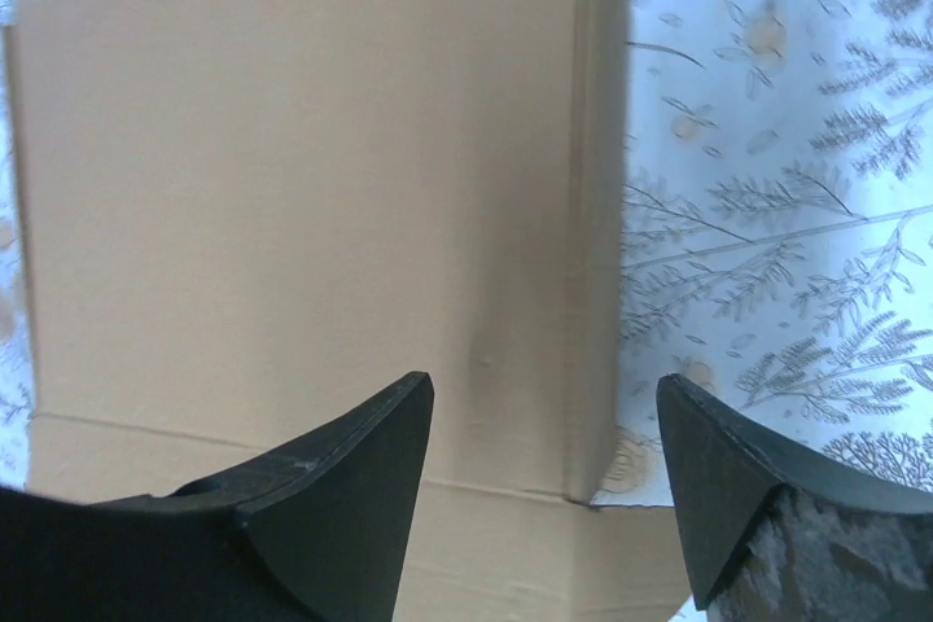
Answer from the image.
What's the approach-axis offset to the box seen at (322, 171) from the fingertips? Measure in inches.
3.4

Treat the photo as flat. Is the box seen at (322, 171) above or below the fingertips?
above

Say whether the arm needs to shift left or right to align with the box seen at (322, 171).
left

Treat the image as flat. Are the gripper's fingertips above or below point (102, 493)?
above

